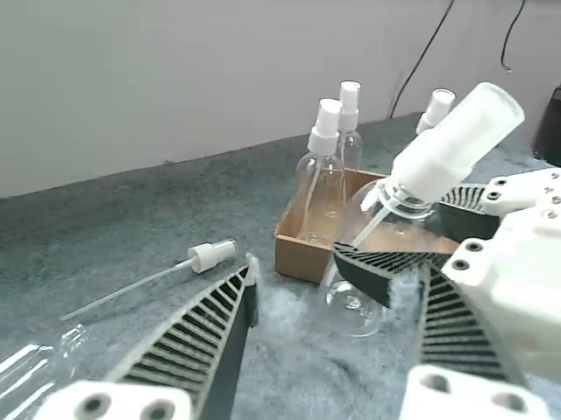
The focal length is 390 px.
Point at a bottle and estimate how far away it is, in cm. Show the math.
Location: (320, 172)
Opposite edges: (296, 170), (343, 173)
Apparent size = sqrt((343 - 296)**2 + (173 - 170)**2) = 47 px
Real size ~ 4.1 cm
Depth = focal length * real size / apparent size = 390 * 4.1 / 47 = 34.0 cm
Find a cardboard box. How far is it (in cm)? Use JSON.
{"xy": [301, 260], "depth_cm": 33.2}
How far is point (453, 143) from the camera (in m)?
0.135
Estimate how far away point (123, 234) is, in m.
0.388
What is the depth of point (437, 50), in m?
0.699
